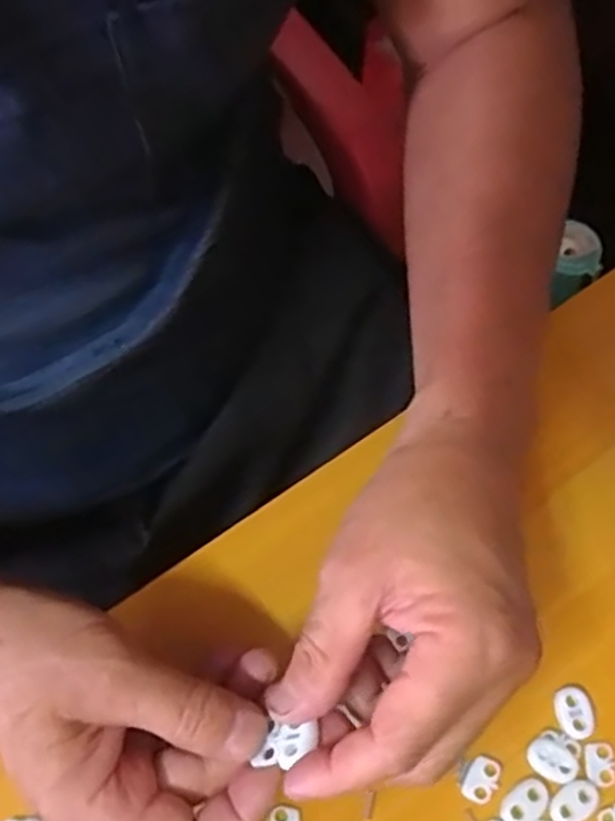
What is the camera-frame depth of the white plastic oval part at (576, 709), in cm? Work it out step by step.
Edges: (575, 685), (575, 740)
Actual size across the line of sight ~ 2.4 cm
Size in the image = 740 - 685 = 55 px
Focal length ~ 810 px
Depth = focal length * actual size / size in the image = 810 * 2.4 / 55 = 35.3 cm
